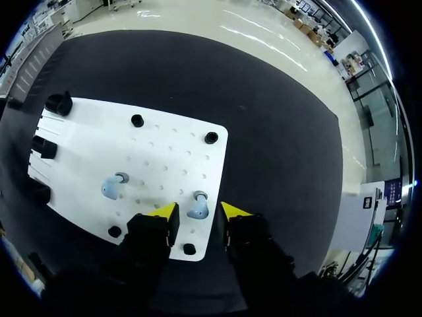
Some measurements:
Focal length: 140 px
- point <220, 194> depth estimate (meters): 0.15
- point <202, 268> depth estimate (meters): 0.13
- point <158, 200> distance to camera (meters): 0.13
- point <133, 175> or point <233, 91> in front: point <133, 175>
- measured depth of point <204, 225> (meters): 0.13
